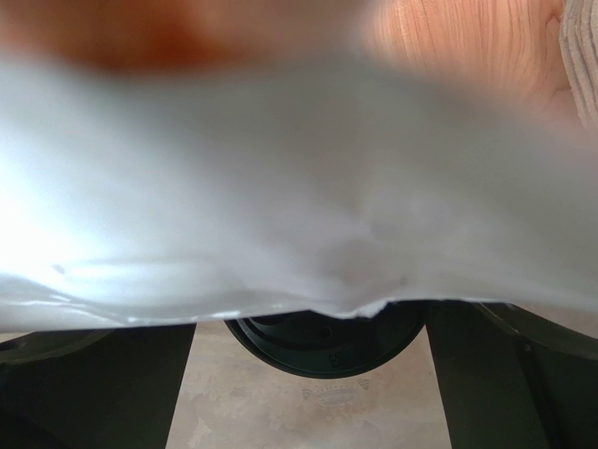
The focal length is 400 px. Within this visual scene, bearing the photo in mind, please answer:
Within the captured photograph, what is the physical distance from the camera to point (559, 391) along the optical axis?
0.063 metres

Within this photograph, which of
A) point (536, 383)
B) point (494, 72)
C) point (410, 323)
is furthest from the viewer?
point (494, 72)

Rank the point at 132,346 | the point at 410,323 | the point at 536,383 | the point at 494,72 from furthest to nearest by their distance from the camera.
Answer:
the point at 494,72
the point at 410,323
the point at 132,346
the point at 536,383

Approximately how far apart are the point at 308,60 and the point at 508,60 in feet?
0.384

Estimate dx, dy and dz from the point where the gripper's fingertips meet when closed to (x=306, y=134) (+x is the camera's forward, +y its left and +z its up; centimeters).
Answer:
(7.9, -0.1, 6.8)

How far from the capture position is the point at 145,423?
0.336 feet

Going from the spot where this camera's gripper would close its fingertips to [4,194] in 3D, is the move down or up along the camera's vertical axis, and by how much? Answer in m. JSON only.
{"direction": "up", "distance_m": 0.030}

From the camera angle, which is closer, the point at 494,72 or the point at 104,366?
the point at 104,366

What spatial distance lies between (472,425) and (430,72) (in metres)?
0.199

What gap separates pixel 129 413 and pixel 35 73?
22.3 centimetres

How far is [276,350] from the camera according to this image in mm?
152

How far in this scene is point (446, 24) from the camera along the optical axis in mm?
228

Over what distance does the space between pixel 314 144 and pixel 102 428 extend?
174 millimetres

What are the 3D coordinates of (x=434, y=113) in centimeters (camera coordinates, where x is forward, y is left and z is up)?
(23.9, -8.2, 6.7)

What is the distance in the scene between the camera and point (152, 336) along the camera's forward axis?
0.351 ft

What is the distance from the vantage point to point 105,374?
0.272ft

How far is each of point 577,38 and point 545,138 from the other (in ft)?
0.237

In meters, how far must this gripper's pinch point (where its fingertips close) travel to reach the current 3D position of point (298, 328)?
0.023

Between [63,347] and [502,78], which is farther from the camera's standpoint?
[502,78]

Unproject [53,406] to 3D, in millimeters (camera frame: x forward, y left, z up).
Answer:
(67, 40, -30)

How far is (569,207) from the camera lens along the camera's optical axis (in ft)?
0.738

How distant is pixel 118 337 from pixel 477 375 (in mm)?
84

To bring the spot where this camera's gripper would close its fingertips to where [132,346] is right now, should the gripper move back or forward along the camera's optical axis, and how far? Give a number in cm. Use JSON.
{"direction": "back", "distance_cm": 5.5}

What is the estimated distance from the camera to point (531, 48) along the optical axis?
0.227 meters

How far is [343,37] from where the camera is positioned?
0.234 meters

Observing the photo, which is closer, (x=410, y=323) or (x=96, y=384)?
(x=96, y=384)

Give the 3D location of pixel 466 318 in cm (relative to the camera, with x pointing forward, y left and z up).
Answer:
(10.2, -4.3, -2.4)
